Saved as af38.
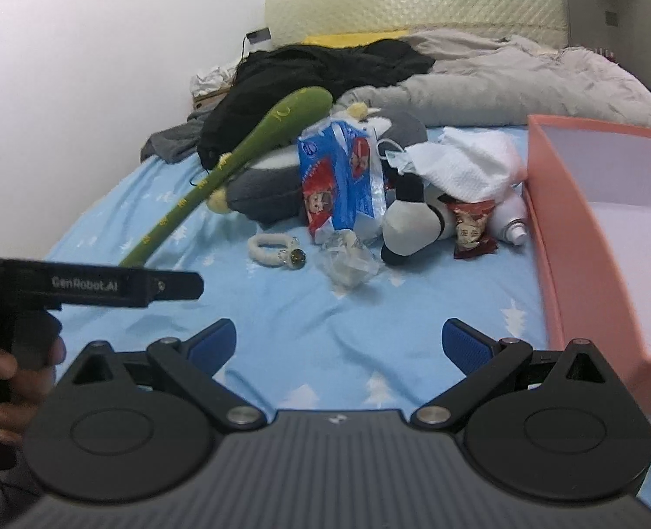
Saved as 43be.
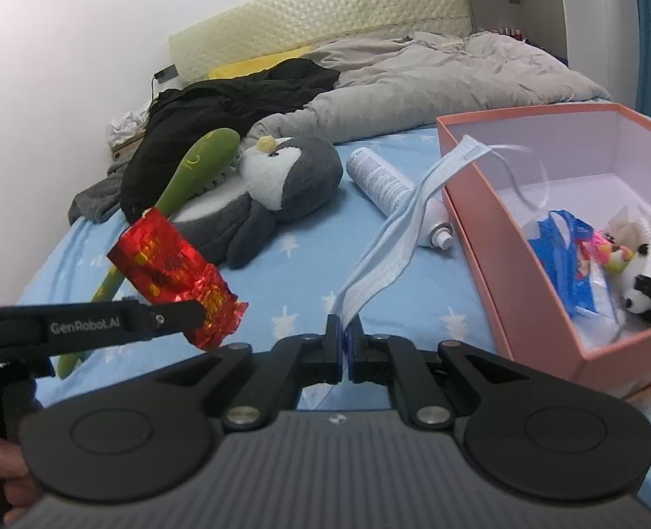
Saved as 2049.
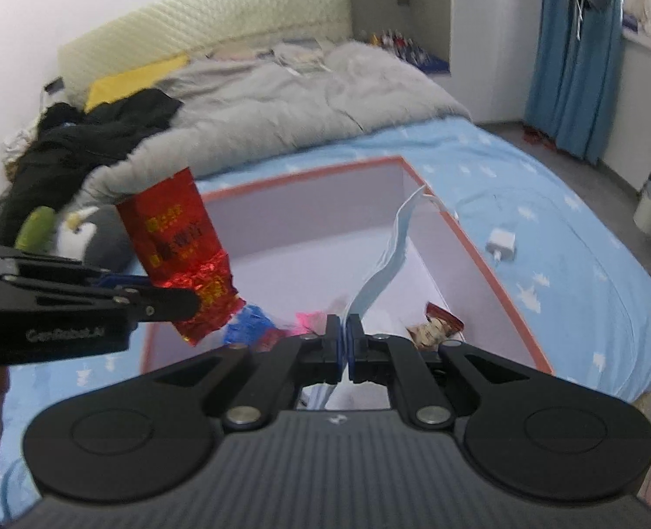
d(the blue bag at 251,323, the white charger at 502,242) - 344 millimetres
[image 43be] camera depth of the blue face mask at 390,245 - 129 millimetres
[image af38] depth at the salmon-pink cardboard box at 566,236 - 193 millimetres
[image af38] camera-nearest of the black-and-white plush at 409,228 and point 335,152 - the black-and-white plush at 409,228
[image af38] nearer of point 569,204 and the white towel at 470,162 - point 569,204
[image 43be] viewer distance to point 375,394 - 218 millimetres
